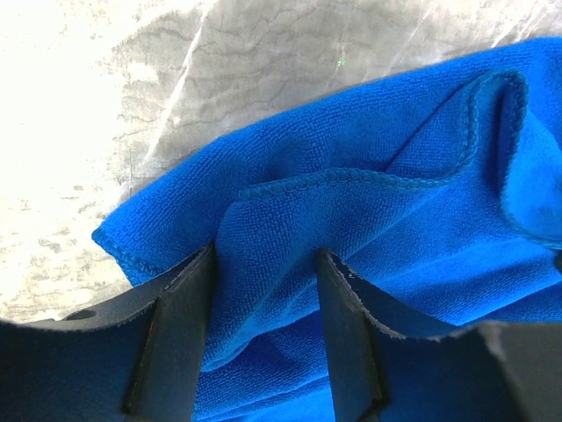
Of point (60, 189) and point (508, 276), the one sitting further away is point (508, 276).
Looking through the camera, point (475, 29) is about 132 mm away.
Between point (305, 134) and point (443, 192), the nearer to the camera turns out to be point (305, 134).
